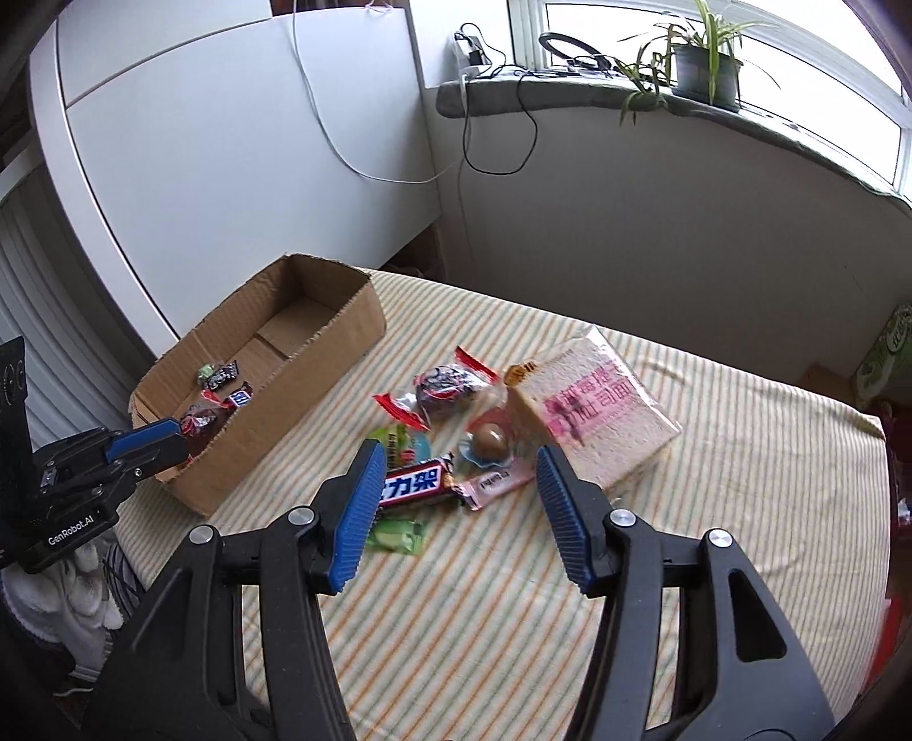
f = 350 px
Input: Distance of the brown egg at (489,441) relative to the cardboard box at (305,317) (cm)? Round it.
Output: 26 centimetres
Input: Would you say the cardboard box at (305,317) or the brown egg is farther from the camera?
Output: The cardboard box
